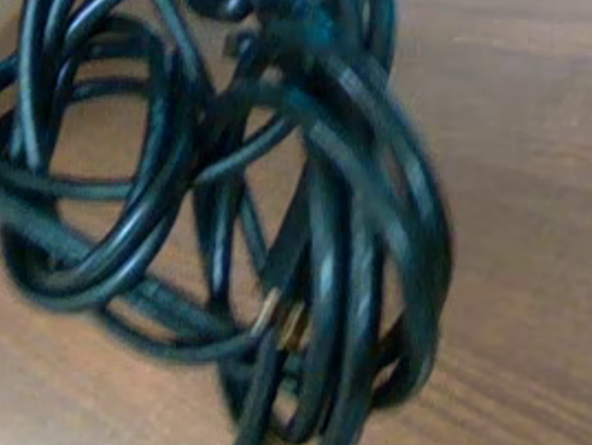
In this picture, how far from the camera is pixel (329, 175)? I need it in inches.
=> Roughly 5.5 inches from the viewpoint.
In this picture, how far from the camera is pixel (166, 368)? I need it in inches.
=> Around 18.6 inches.
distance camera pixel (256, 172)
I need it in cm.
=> I'd estimate 56.3 centimetres.
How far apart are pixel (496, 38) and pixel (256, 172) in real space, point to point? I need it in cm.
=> Roughly 20.4 centimetres.
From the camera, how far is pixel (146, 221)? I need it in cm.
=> About 16.3 centimetres.
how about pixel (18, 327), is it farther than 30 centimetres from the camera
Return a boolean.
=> True
